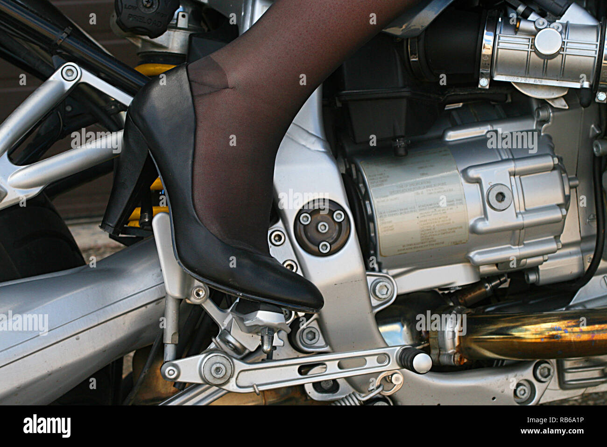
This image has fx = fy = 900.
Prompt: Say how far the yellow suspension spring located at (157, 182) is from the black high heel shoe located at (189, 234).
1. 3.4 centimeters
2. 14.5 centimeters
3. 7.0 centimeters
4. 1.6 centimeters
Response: 2. 14.5 centimeters

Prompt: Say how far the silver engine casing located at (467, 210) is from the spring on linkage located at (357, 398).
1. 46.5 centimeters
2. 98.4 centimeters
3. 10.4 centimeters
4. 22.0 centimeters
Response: 4. 22.0 centimeters

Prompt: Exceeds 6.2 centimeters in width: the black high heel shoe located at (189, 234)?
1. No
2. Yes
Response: 2. Yes

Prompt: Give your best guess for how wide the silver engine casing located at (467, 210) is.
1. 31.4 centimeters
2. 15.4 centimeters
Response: 2. 15.4 centimeters

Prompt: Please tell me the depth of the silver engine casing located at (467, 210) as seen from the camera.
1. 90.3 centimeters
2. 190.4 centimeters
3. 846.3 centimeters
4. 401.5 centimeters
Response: 1. 90.3 centimeters

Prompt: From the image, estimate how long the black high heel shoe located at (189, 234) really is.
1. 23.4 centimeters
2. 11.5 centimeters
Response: 1. 23.4 centimeters

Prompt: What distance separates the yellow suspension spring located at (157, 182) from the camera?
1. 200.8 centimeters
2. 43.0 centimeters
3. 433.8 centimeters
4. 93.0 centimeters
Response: 4. 93.0 centimeters

